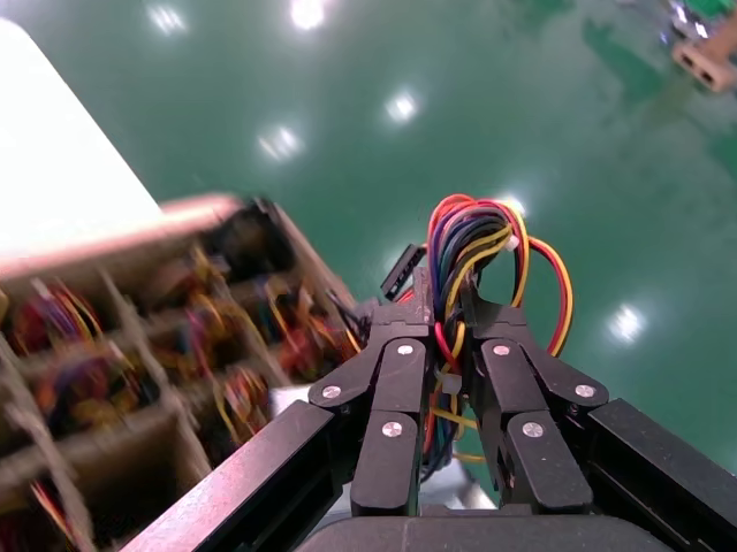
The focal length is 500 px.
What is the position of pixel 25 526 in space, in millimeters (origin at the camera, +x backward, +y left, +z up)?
(-380, 247, -182)

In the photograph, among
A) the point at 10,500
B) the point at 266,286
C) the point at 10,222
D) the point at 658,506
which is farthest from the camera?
the point at 10,222

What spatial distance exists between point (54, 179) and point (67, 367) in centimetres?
46.7

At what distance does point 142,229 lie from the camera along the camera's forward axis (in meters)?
0.472

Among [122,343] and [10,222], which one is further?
[10,222]

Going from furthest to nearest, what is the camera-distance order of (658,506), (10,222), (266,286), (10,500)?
(10,222)
(266,286)
(10,500)
(658,506)

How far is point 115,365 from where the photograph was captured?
418 mm

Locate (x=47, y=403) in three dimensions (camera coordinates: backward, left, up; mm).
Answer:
(-398, 242, -97)

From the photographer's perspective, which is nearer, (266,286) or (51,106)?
(266,286)

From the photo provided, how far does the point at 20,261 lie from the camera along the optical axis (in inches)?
16.66

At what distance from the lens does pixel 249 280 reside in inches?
20.31

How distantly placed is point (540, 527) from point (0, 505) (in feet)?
1.404

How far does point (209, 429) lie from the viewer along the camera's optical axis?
0.436m

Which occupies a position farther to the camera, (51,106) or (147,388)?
(51,106)

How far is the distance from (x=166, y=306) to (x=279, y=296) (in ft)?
0.335

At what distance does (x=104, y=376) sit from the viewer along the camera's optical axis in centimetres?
41.7

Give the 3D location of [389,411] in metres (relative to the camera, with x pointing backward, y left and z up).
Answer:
(-0.095, -0.004, -0.026)

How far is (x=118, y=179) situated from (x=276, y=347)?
0.475 m

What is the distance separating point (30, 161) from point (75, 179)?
2.44 inches

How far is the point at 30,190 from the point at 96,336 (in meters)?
0.403

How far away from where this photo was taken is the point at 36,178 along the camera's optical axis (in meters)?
0.745

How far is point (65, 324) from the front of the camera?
43.7cm

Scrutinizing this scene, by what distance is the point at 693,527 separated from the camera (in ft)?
0.244
